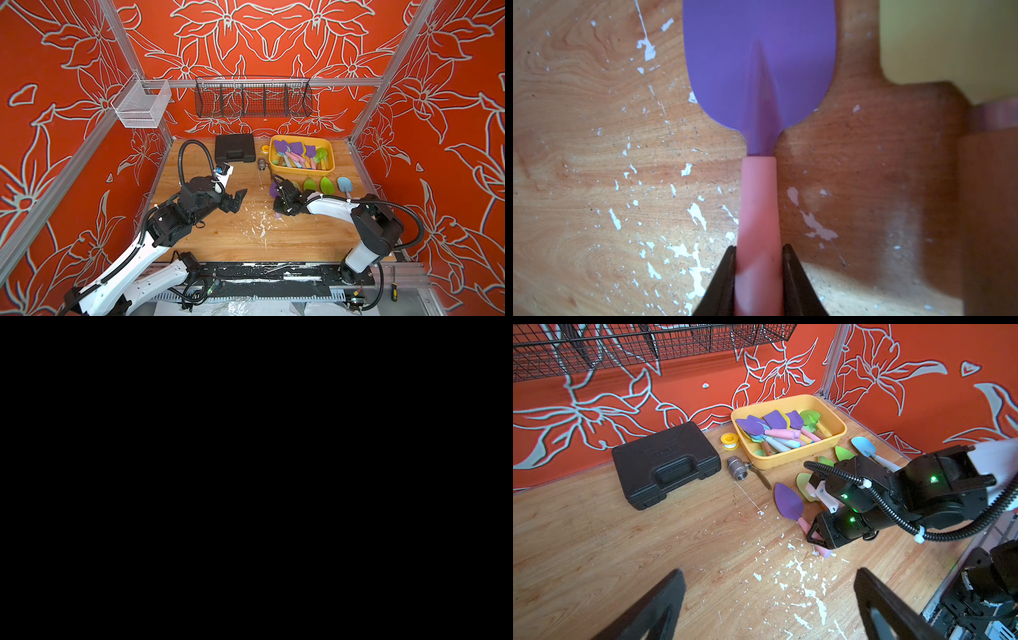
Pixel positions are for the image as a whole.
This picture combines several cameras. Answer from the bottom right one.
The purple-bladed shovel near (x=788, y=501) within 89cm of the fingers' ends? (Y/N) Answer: Y
